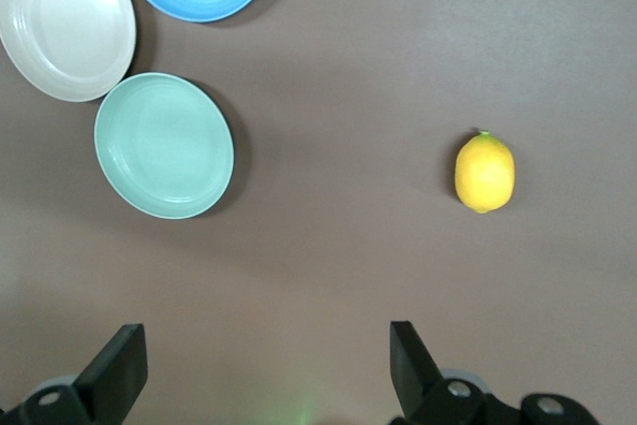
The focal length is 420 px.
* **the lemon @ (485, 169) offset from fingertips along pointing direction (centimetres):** 28.0
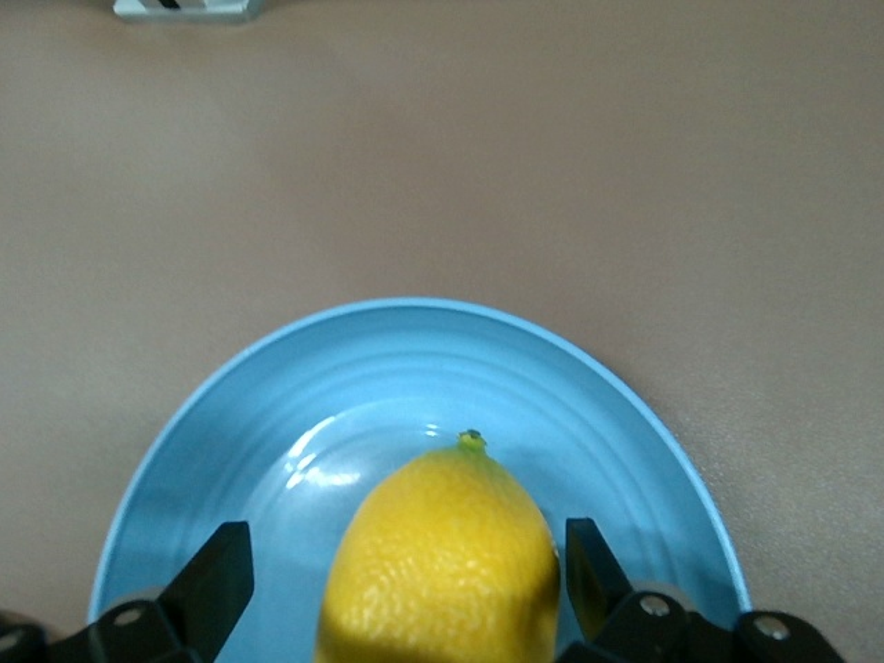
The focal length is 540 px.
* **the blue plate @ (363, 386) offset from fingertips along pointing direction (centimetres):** 3.1
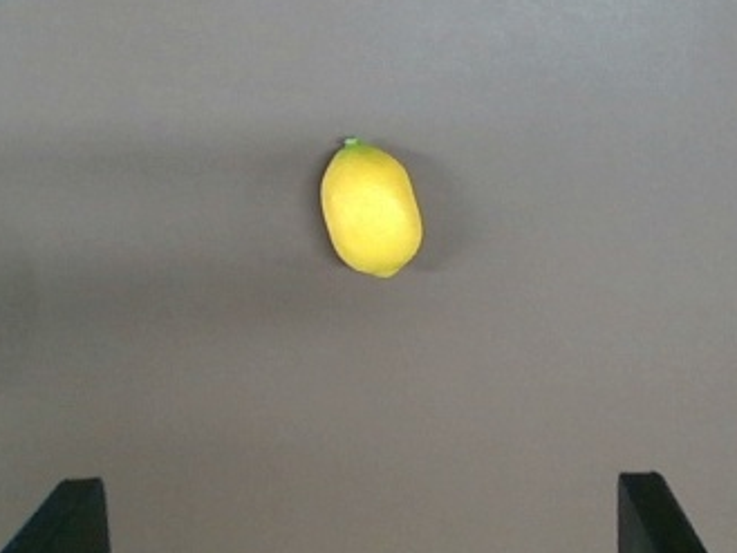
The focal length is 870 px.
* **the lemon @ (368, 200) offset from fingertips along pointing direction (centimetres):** 37.9
